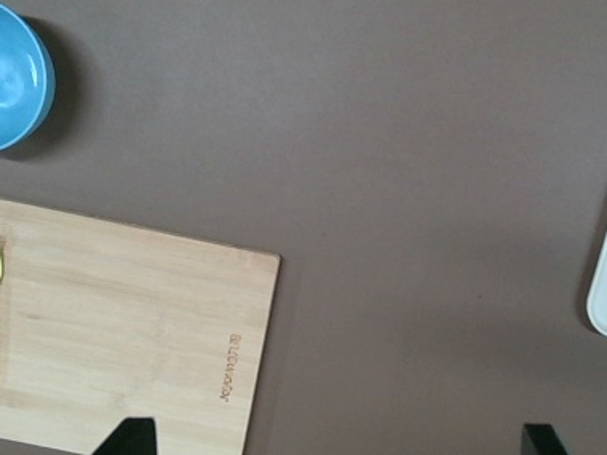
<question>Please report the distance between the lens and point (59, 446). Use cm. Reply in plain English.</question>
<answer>Along the camera's viewing axis, point (59, 446) is 66 cm out.</answer>
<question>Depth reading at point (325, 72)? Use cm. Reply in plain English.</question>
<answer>From the look of it, point (325, 72) is 59 cm from the camera.</answer>
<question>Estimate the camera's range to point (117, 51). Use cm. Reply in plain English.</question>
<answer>The depth of point (117, 51) is 61 cm.</answer>
